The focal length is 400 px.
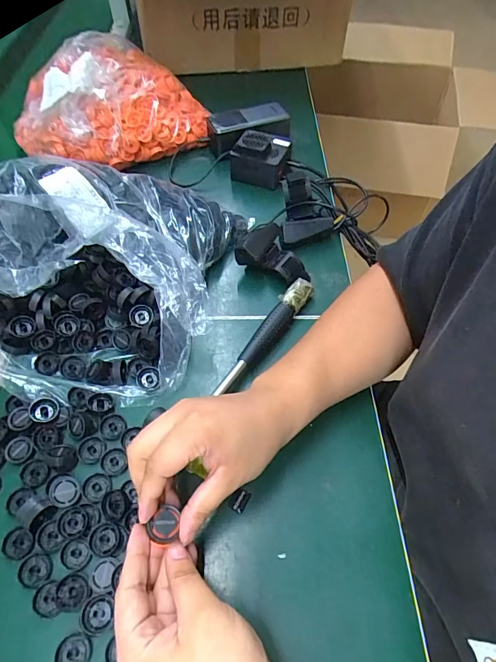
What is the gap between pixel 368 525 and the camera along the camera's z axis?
13.80 inches

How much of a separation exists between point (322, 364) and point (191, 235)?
9.10 inches

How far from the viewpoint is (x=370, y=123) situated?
1201 mm

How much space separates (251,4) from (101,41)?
27.4cm

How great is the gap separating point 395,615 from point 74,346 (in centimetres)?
39.5

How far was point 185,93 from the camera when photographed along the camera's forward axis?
0.68m

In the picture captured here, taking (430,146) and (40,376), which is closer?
(40,376)

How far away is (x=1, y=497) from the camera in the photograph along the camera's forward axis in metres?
0.36

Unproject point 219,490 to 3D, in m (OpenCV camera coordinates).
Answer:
(-0.021, 0.117, 0.291)

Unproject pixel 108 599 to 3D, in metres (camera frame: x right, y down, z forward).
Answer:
(-0.109, 0.210, 0.310)

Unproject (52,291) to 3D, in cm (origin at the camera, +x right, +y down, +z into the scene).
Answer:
(-22.3, -4.4, 45.1)

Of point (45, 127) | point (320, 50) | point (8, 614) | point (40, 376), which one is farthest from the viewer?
point (320, 50)

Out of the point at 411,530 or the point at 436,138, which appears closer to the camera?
the point at 411,530

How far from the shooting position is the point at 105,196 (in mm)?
468

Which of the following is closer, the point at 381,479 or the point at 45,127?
the point at 381,479

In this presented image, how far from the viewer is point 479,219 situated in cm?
26.4

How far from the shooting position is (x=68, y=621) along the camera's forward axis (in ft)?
1.00

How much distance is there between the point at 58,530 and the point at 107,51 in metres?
0.70

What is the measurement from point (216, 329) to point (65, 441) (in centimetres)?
19.5

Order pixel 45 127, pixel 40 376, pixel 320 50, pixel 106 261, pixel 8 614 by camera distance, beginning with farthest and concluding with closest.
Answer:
1. pixel 320 50
2. pixel 45 127
3. pixel 106 261
4. pixel 40 376
5. pixel 8 614

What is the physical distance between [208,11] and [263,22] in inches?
4.55

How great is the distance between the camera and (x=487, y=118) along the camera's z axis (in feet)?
4.16

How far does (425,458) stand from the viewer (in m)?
0.31
